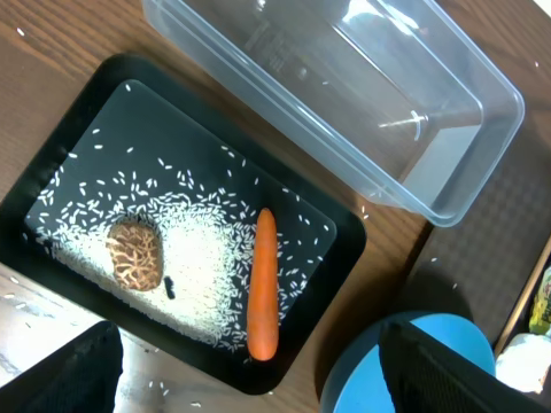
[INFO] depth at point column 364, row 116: 15.0 in
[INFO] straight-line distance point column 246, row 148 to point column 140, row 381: 9.2 in
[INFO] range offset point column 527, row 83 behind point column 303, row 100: 3.3 in
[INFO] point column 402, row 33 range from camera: 12.9 in
